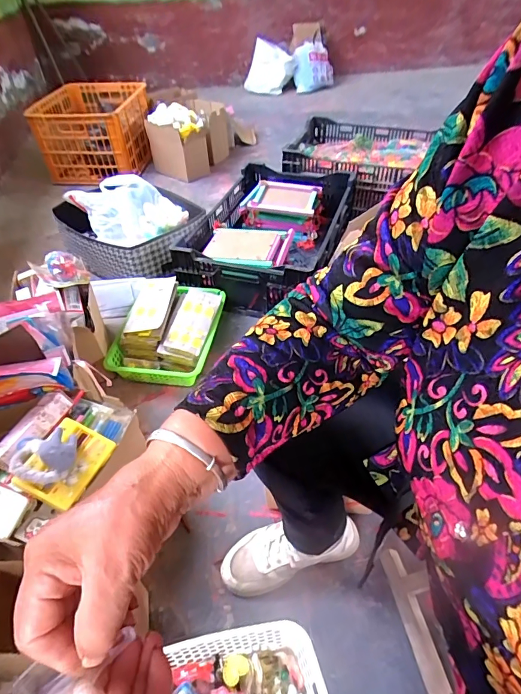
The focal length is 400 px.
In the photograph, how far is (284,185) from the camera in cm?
140.2

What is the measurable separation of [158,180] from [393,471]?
6.173 ft

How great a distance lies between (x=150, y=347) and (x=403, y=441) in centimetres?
78.1

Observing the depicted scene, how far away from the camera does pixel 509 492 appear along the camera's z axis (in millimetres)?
210

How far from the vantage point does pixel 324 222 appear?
4.894 feet

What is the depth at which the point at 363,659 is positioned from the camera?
0.608 metres

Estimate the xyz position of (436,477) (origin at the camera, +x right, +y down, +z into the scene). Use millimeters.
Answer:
(116, 86, 264)

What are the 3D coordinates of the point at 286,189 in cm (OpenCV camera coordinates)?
(9.0, -54.7, 138.9)

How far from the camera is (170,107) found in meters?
1.749

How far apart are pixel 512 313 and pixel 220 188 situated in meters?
1.769

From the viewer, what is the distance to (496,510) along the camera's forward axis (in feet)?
0.707

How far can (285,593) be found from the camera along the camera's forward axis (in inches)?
26.55

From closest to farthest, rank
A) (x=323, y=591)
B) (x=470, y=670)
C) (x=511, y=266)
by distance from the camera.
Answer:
1. (x=511, y=266)
2. (x=470, y=670)
3. (x=323, y=591)

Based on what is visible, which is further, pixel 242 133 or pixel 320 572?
pixel 242 133

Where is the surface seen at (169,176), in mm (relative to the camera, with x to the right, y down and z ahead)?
(-440, -829, 1944)

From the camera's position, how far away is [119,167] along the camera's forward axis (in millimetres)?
1965

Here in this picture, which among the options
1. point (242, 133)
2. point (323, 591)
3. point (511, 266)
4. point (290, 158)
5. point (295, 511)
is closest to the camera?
point (511, 266)

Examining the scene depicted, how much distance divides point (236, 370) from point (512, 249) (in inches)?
7.45

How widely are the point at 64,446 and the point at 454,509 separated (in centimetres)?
50.9

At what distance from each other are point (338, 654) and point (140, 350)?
729 mm

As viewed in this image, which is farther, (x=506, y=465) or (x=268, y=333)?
(x=268, y=333)

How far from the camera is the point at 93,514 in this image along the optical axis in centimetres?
22.8

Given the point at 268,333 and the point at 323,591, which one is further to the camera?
the point at 323,591
